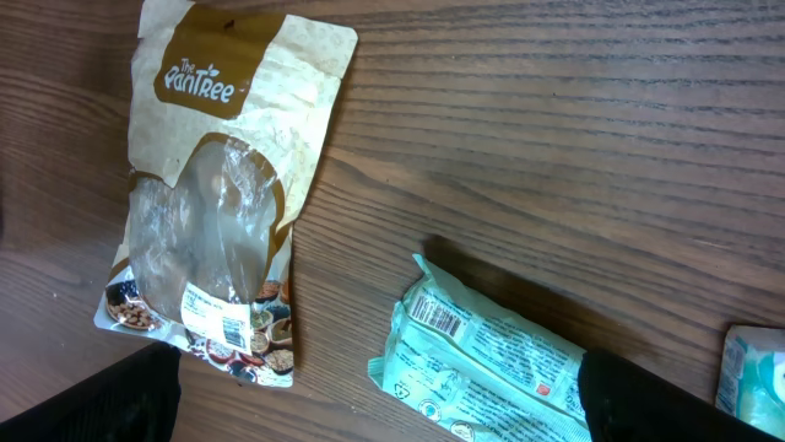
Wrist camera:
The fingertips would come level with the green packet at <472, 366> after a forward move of 3.0 inches.
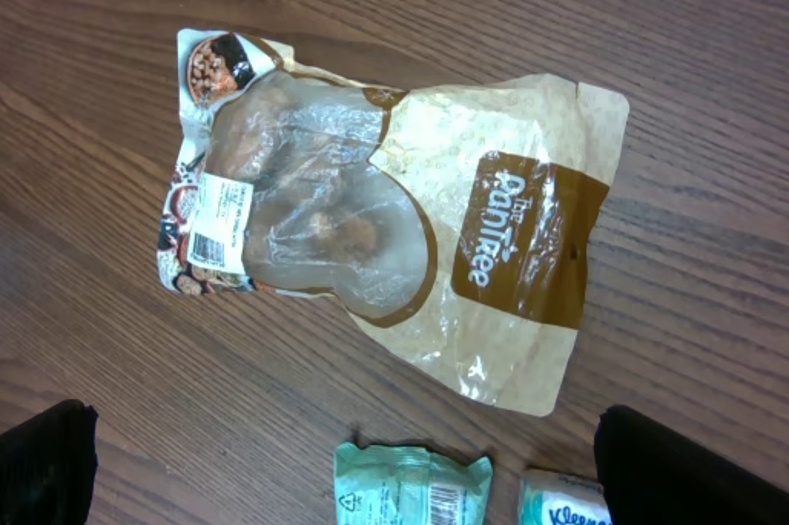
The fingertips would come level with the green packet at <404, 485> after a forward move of 4.1 inches.
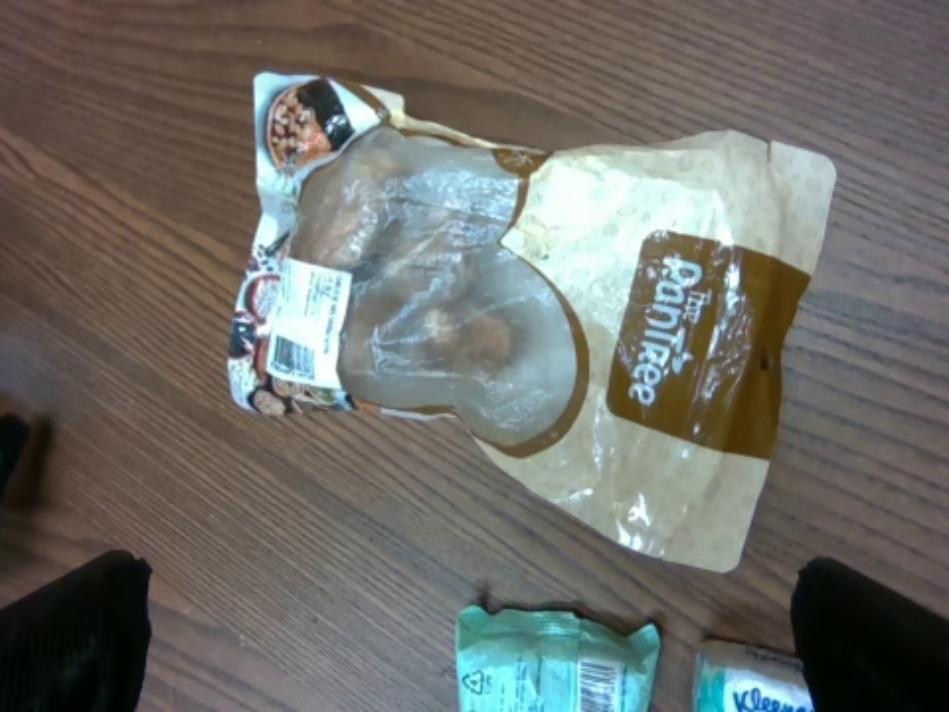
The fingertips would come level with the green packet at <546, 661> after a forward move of 4.1 inches.
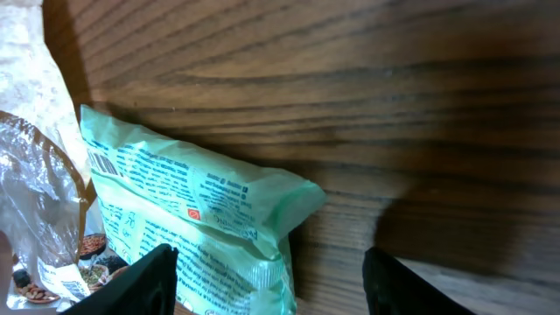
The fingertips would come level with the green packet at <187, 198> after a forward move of 0.6 inches.
